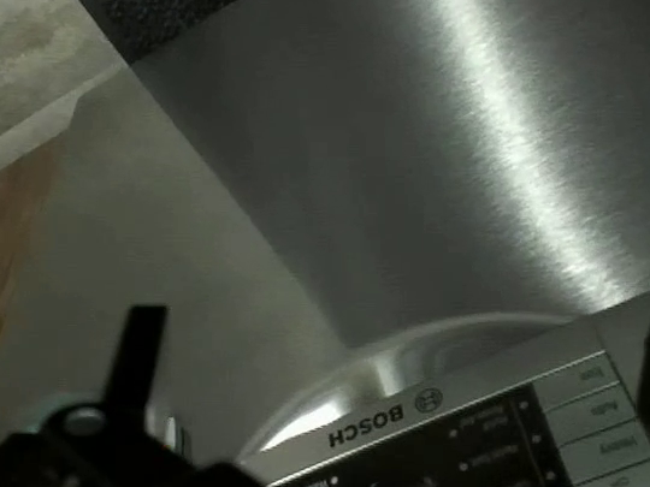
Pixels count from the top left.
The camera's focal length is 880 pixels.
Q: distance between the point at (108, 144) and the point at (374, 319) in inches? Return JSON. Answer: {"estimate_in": 18}
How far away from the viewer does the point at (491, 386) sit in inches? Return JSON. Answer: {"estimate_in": 14}
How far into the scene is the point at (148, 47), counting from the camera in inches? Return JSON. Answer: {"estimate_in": 41}
